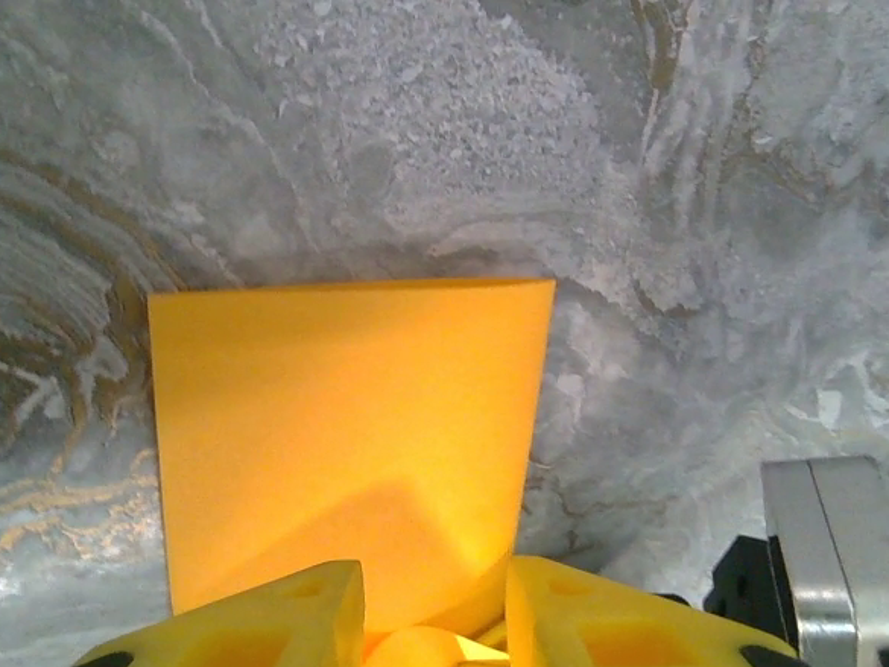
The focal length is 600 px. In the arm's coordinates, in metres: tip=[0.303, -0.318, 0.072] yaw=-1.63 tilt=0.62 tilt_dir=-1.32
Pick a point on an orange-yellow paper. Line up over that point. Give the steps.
Orange-yellow paper: at (345, 421)
Going straight down, the gripper lands at: (298, 468)
Error right in the image ≈ 0.011 m
Error up in the image ≈ 0.010 m
Image right, in the arm's axes = (cos(yaw), sin(yaw)) = (cos(-1.63), sin(-1.63)) = (-0.059, -0.998)
Image up, in the arm's axes = (-sin(yaw), cos(yaw)) = (0.998, -0.059)
Move = error right × image right + error up × image up = 0.011 × (-0.059, -0.998) + 0.010 × (0.998, -0.059) = (0.009, -0.012) m
Goal = tip + move = (0.303, -0.318) + (0.009, -0.012) = (0.312, -0.330) m
Distance to move = √(0.009² + (-0.012)²) = 0.015 m
Lined up before the move (within 0.02 m)? 0.015 < 0.02, so yes
